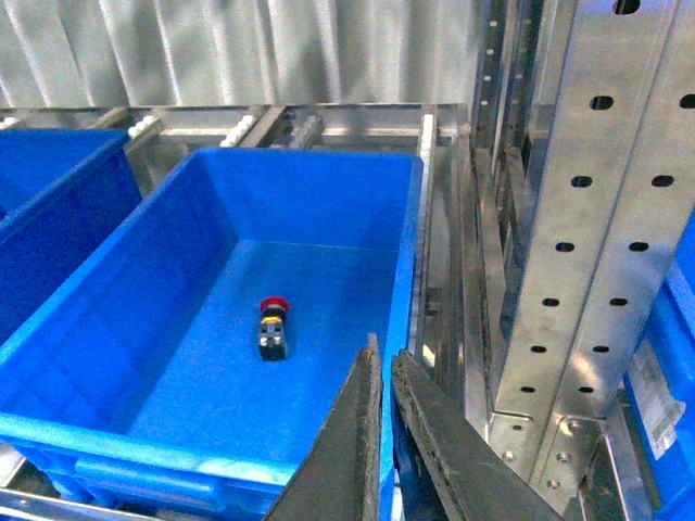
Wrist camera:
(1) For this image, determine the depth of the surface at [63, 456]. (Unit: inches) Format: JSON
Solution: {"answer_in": 13.6}
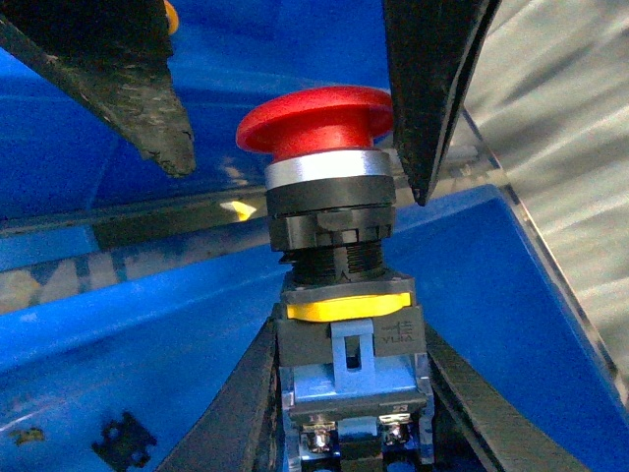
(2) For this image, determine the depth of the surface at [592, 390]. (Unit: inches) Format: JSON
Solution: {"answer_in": 12.8}
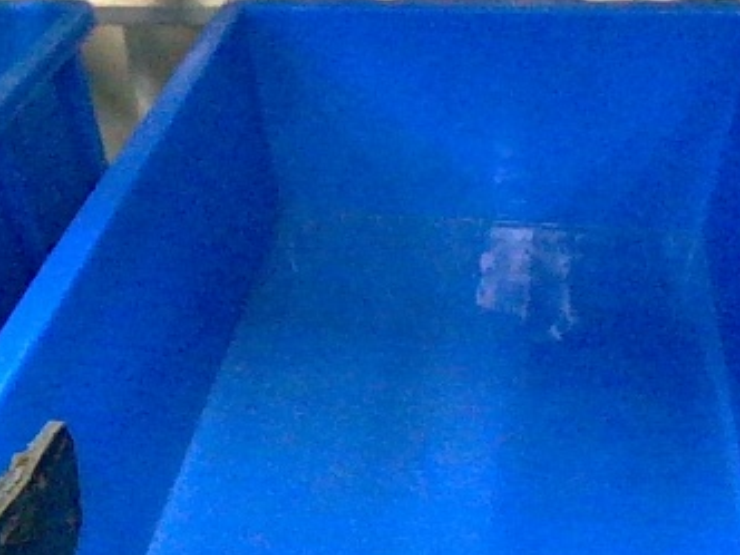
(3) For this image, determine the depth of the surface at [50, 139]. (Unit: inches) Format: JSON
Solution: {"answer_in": 22.9}
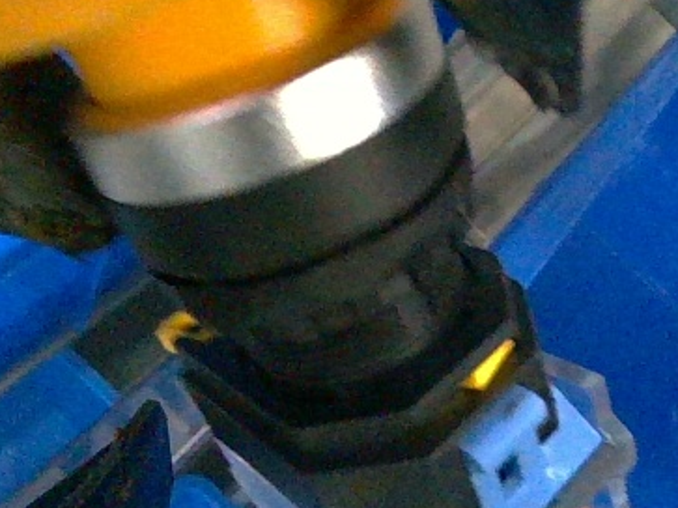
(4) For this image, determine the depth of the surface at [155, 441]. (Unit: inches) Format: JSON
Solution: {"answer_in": 3.8}
